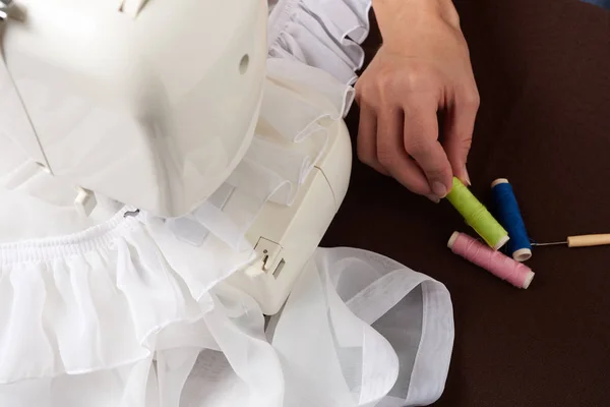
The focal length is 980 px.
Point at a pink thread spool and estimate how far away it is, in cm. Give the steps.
Location: (491, 259)
Opposite edges: (449, 238), (531, 282)
Apparent size = sqrt((531 - 449)^2 + (282 - 238)^2) = 93 px
Real size ≈ 5.8 cm
Distance from the camera = focal length * real size / apparent size = 980 * 5.8 / 93 = 61.1 cm
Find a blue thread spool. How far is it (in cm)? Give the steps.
Location: (511, 219)
Opposite edges: (497, 179), (525, 260)
Apparent size = sqrt((525 - 497)^2 + (260 - 179)^2) = 86 px
Real size ≈ 5.5 cm
Distance from the camera = focal length * real size / apparent size = 980 * 5.5 / 86 = 62.7 cm
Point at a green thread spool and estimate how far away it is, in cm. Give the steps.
Location: (477, 216)
Opposite edges: (453, 177), (502, 245)
Apparent size = sqrt((502 - 453)^2 + (245 - 177)^2) = 84 px
Real size ≈ 5.3 cm
Distance from the camera = focal length * real size / apparent size = 980 * 5.3 / 84 = 61.8 cm
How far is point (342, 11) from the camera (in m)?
0.655
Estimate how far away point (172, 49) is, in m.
0.432
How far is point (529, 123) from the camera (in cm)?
68.2
